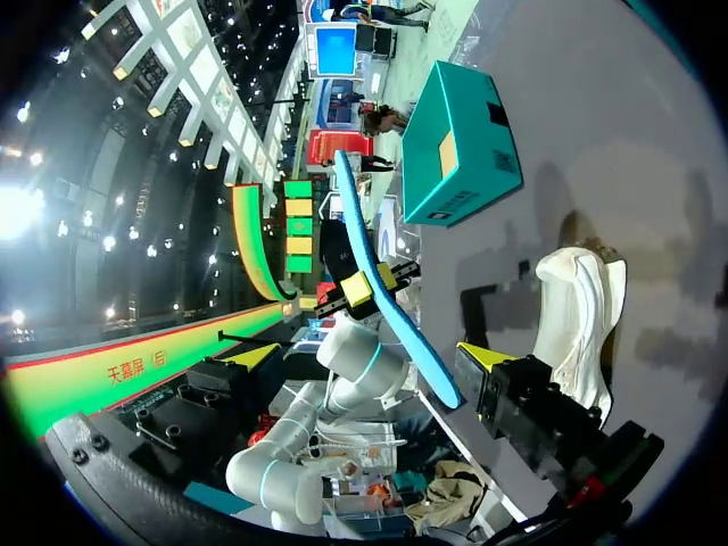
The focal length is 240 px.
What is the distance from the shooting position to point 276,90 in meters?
6.78

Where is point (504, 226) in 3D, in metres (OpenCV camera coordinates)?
(0.271, -0.071, 0.428)

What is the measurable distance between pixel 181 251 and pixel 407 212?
674.3cm

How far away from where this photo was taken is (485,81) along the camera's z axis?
0.38 meters

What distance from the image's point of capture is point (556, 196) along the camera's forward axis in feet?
0.91

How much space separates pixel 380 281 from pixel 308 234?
7890mm

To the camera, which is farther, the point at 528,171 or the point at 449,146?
the point at 449,146

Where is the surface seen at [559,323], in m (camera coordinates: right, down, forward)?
(0.202, 0.066, 0.192)

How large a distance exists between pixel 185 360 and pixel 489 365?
7111mm

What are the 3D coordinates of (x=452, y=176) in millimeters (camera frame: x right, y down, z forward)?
(140, -144, 374)

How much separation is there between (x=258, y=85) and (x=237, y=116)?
1.72 m

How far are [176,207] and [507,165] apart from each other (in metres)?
6.89

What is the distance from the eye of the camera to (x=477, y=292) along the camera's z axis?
531 mm

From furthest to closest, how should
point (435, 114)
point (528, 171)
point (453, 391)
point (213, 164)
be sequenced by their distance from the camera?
point (213, 164) → point (435, 114) → point (528, 171) → point (453, 391)

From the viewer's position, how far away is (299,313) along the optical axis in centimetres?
827.6

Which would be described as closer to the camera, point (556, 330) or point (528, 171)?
point (556, 330)

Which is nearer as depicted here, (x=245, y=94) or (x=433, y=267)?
(x=433, y=267)

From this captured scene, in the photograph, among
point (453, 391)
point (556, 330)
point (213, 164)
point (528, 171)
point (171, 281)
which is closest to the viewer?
point (453, 391)

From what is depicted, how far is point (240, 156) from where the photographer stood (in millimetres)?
6542

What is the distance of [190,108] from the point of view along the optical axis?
13.125ft

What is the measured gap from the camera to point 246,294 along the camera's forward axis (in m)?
7.89

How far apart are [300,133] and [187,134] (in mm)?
4278

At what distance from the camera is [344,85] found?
256.30 inches
